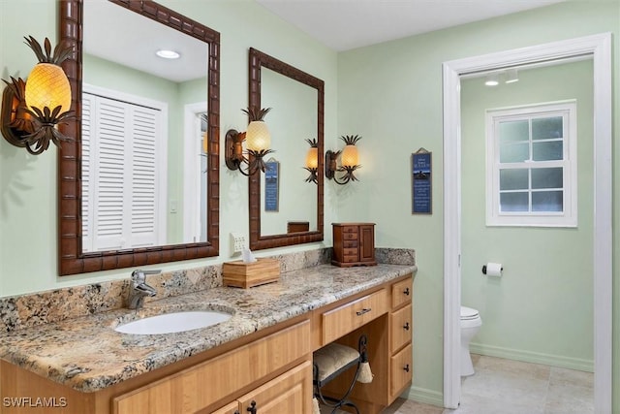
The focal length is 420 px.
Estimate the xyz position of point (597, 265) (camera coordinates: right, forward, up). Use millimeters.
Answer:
(1559, 2287, -316)

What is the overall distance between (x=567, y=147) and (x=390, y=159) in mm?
1593

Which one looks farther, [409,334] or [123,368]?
[409,334]

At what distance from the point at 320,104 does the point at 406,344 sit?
1707 millimetres

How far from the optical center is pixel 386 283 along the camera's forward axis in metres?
2.45

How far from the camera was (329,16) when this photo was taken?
257 cm

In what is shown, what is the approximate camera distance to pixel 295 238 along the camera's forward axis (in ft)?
8.71

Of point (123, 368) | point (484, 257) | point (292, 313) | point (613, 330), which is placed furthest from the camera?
point (484, 257)

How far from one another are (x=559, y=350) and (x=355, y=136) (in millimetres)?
2367

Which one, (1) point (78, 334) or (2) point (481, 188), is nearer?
(1) point (78, 334)

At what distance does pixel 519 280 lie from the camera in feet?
11.5

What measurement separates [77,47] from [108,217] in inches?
24.2

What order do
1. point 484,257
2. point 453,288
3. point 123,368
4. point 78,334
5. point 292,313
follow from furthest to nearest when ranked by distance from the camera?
point 484,257 > point 453,288 > point 292,313 > point 78,334 > point 123,368

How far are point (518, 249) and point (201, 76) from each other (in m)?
2.89

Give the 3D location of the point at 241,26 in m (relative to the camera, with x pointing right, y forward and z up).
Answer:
(-0.37, 2.28, 0.97)

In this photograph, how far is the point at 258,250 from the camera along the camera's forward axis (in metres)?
2.35

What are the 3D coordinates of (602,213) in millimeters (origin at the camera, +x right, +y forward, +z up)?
(1575, 2271, -37)

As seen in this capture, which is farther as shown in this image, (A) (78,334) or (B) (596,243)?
(B) (596,243)

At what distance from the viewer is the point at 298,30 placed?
2.74m

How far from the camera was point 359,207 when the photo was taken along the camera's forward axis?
10.0 ft

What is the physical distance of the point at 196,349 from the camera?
45.5 inches

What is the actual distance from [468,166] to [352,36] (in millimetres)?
1661

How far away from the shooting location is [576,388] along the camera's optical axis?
2963 mm
